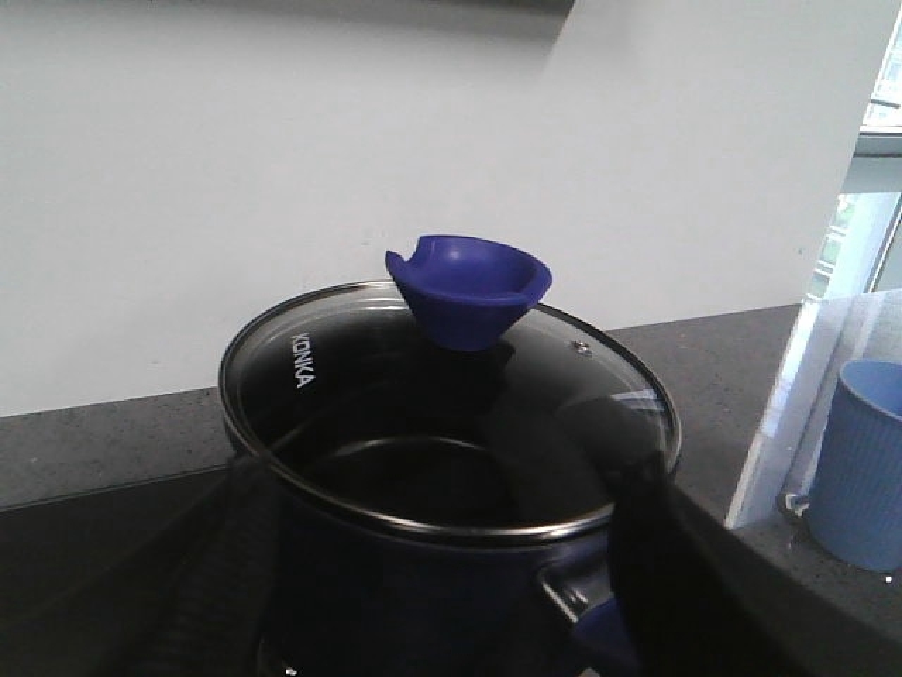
> how much do i slide the jaws over and up or down so they're lined up on the light blue ribbed cup at (853, 515)
The sideways and vertical offset from the gripper's axis to the light blue ribbed cup at (853, 515) is 23.7 cm to the right and 18.3 cm down.
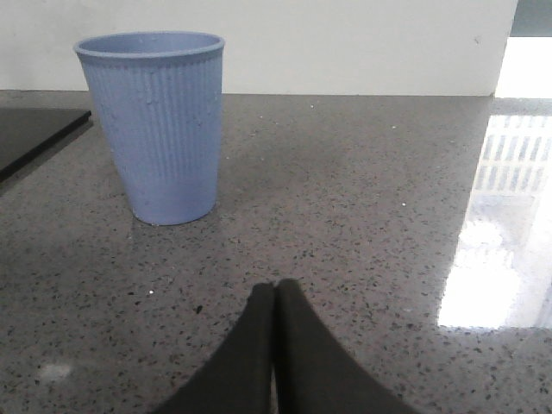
> how much do i slide the jaws over and up or down so they're lined up on the light blue ribbed cup at (153, 81)
The sideways and vertical offset from the gripper's axis to the light blue ribbed cup at (153, 81) is 6.3 cm to the left and 5.0 cm up.
